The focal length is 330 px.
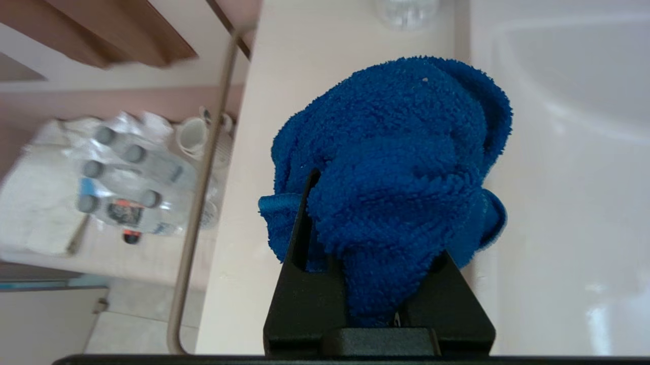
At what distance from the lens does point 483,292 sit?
0.691ft

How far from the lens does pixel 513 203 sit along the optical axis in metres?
0.293

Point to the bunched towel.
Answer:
(396,168)
